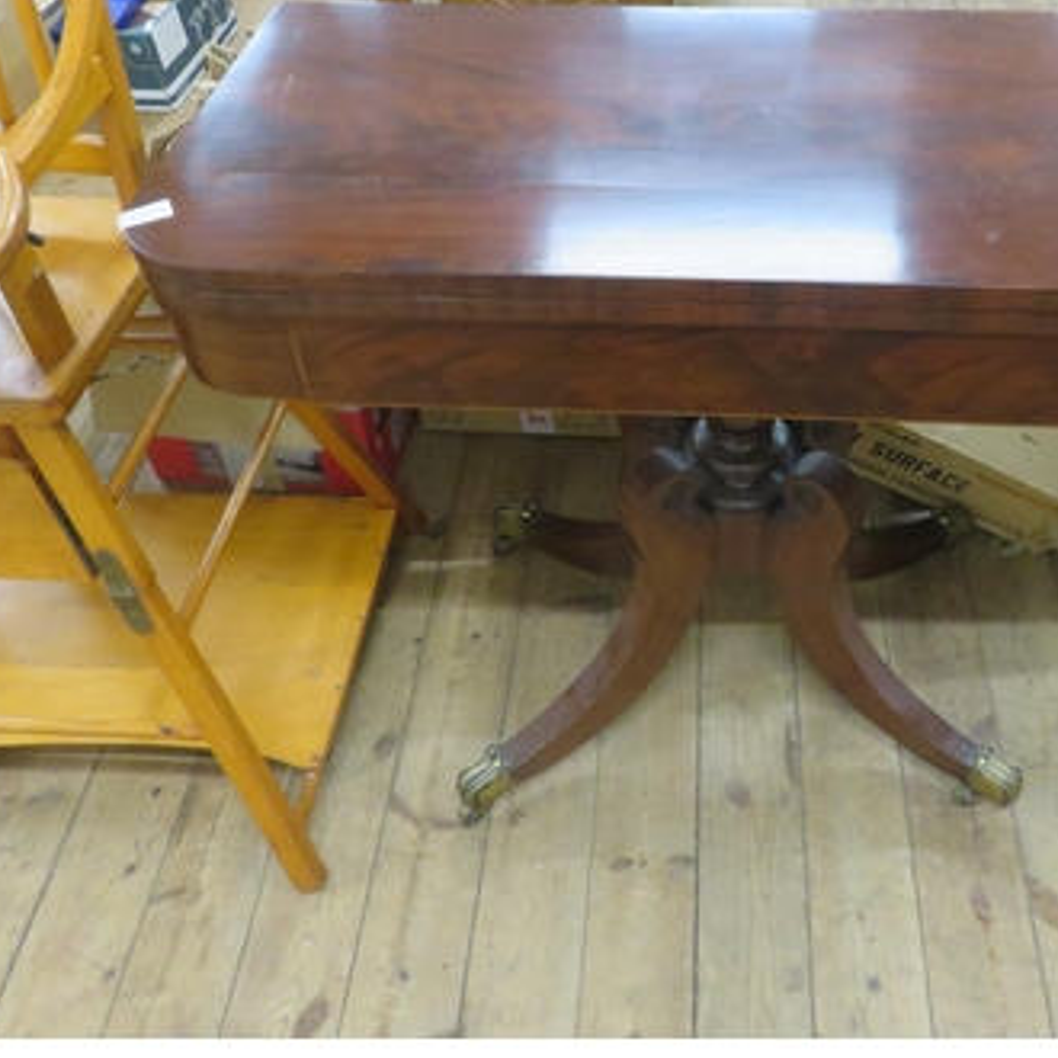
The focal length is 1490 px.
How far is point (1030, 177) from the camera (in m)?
1.12
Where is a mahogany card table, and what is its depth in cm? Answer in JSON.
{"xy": [787, 283], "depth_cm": 104.1}
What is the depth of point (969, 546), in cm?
170.9
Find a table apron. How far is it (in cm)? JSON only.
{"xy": [758, 367], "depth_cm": 109.5}
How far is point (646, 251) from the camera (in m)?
1.06
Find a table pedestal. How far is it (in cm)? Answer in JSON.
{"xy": [729, 533], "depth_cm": 135.3}
